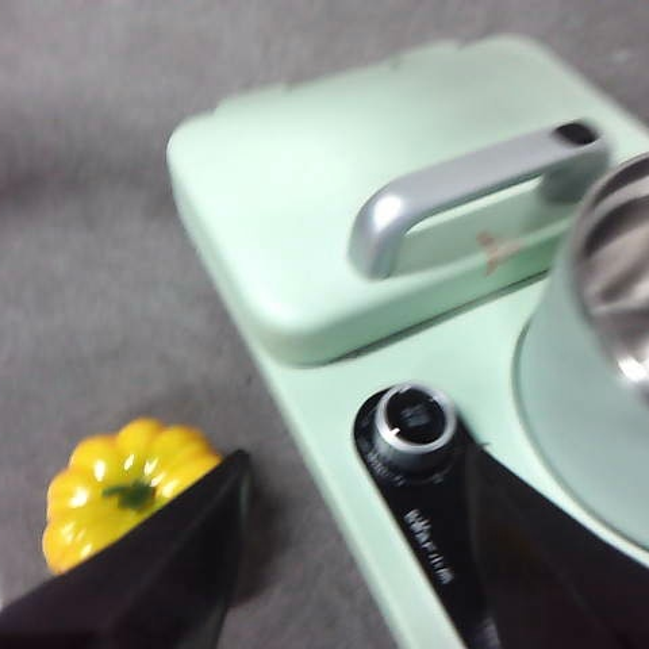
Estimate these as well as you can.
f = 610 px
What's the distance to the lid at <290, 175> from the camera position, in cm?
31.6
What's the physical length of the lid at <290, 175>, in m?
0.253
